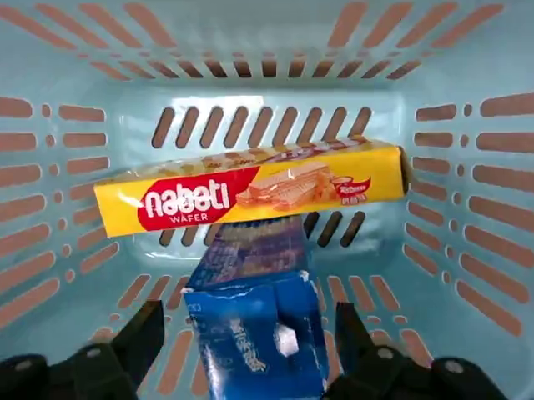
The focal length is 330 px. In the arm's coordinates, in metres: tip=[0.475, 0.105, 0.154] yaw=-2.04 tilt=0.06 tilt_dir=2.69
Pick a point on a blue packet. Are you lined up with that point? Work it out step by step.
Blue packet: at (259, 342)
Where the gripper would land: (251, 309)
Error right in the image ~ 0.004 m
Error up in the image ~ -0.004 m
Image right, in the arm's axes = (cos(yaw), sin(yaw)) = (cos(-2.04), sin(-2.04)) = (-0.452, -0.892)
Image up, in the arm's axes = (-sin(yaw), cos(yaw)) = (0.892, -0.452)
Move = error right * image right + error up * image up = 0.004 * (-0.452, -0.892) + (-0.004) * (0.892, -0.452) = (-0.005, -0.002) m
Goal = tip + move = (0.475, 0.105) + (-0.005, -0.002) = (0.470, 0.103) m
Distance to move = sqrt((-0.005)**2 + (-0.002)**2) = 0.005 m
Lined up (within 0.02 m)? 0.005 < 0.02, so yes
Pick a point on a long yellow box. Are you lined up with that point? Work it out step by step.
Long yellow box: at (250, 191)
Where the gripper would land: (251, 309)
Error right in the image ~ -0.003 m
Error up in the image ~ 0.049 m
Image right, in the arm's axes = (cos(yaw), sin(yaw)) = (cos(-2.04), sin(-2.04)) = (-0.452, -0.892)
Image up, in the arm's axes = (-sin(yaw), cos(yaw)) = (0.892, -0.452)
Move = error right * image right + error up * image up = -0.003 * (-0.452, -0.892) + 0.049 * (0.892, -0.452) = (0.045, -0.019) m
Goal = tip + move = (0.475, 0.105) + (0.045, -0.019) = (0.520, 0.086) m
Distance to move = sqrt(0.045**2 + (-0.019)**2) = 0.049 m
Lined up (within 0.02 m)? 0.049 >= 0.02, so no
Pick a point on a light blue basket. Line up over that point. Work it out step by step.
Light blue basket: at (467, 125)
Where the gripper would land: (251, 309)
Error right in the image ~ 0.134 m
Error up in the image ~ 0.090 m
Image right, in the arm's axes = (cos(yaw), sin(yaw)) = (cos(-2.04), sin(-2.04)) = (-0.452, -0.892)
Image up, in the arm's axes = (-sin(yaw), cos(yaw)) = (0.892, -0.452)
Move = error right * image right + error up * image up = 0.134 * (-0.452, -0.892) + 0.090 * (0.892, -0.452) = (0.020, -0.160) m
Goal = tip + move = (0.475, 0.105) + (0.020, -0.160) = (0.495, -0.055) m
Distance to move = sqrt(0.020**2 + (-0.160)**2) = 0.161 m
Lined up to begin with (within 0.02 m)? 0.161 >= 0.02, so no
